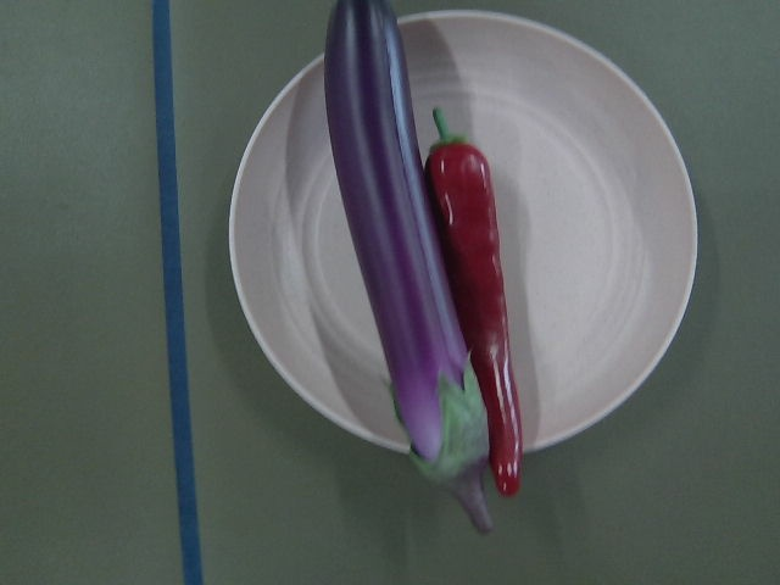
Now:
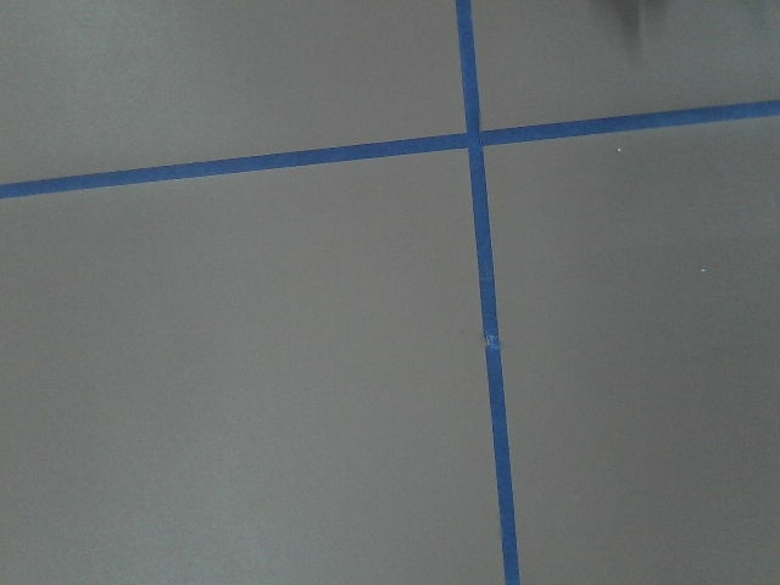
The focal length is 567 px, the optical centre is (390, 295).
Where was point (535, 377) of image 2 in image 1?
out of view
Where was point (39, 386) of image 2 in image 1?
out of view
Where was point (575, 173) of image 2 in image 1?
out of view
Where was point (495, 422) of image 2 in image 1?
out of view
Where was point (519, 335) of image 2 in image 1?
out of view
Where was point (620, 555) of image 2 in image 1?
out of view
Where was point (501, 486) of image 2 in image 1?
out of view
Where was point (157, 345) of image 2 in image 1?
out of view
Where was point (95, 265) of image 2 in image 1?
out of view
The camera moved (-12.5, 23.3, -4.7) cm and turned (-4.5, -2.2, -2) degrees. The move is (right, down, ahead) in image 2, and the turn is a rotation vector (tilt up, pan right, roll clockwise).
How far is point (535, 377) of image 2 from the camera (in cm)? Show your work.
In image 1: out of view, so can't triangulate
Estimated depth: about 37.7 cm
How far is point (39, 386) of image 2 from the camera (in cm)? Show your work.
In image 1: out of view, so can't triangulate
Estimated depth: about 40.7 cm
